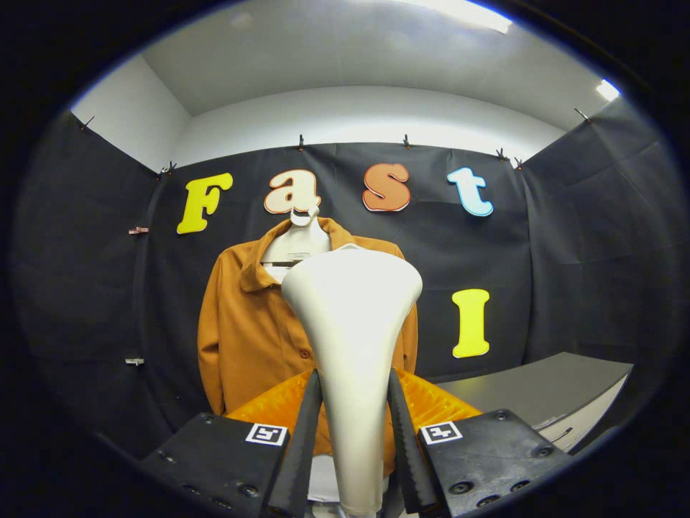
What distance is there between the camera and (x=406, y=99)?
47.77 inches

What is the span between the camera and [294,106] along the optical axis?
1.173 meters

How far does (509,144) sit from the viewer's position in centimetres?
111.2

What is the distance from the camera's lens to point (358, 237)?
46.8 cm

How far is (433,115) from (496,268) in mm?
1155

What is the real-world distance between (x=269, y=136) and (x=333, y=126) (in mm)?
359

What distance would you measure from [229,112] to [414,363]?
188.5 cm

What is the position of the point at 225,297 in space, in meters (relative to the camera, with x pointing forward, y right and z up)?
(0.410, -0.233, -0.083)

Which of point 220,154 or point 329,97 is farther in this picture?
point 329,97

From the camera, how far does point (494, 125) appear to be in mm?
1170

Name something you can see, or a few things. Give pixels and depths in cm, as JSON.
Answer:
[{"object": "white steamer", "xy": [350, 338], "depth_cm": 11.9}]

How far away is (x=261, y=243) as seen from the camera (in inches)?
17.09

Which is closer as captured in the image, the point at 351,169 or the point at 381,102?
the point at 351,169

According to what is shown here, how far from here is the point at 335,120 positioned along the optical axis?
1.123 metres

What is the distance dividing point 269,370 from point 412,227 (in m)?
0.778

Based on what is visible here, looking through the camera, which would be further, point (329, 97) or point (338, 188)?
point (329, 97)

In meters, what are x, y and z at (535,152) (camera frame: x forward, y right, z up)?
(1.105, 1.369, 0.926)

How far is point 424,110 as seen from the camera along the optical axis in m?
1.180
